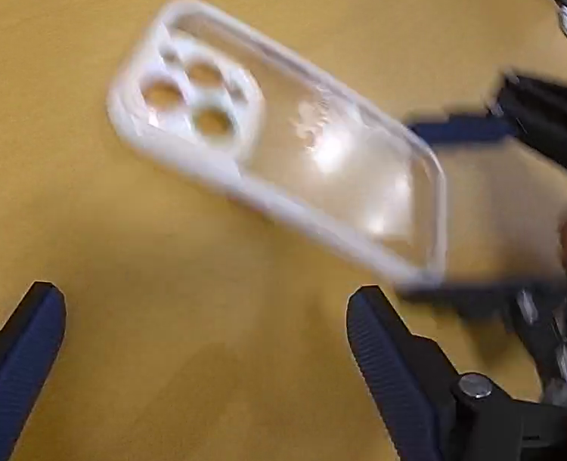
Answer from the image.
What's the camera depth reading for the point at (x=427, y=298)? Use cm. ~17.8 cm.
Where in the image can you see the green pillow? I don't see a green pillow.
What's the camera's distance to the point at (x=355, y=384)? Use cm. ~14.9 cm.
How far away from the viewer does the case at (x=278, y=140) sit? Use cm. ~16.9 cm.
